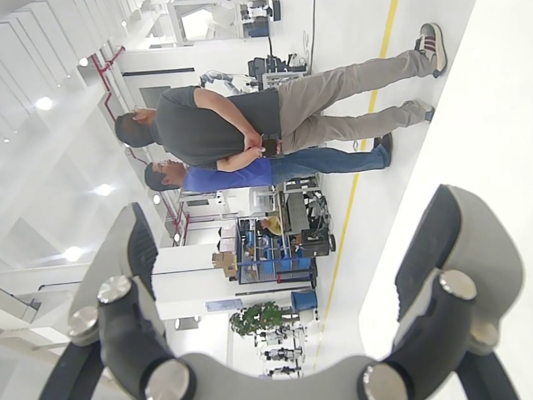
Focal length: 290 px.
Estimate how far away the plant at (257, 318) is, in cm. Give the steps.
True size ~ 111.0 cm
Edge pixels: (231, 326), (281, 311)
Size in pixels = sqrt((281 - 231)**2 + (326 - 311)**2) = 52 px
Depth = focal length * true size / size in pixels = 290 * 111.0 / 52 = 619.0 cm
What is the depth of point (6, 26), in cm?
246.0
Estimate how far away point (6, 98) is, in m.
2.50
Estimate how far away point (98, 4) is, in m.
3.51
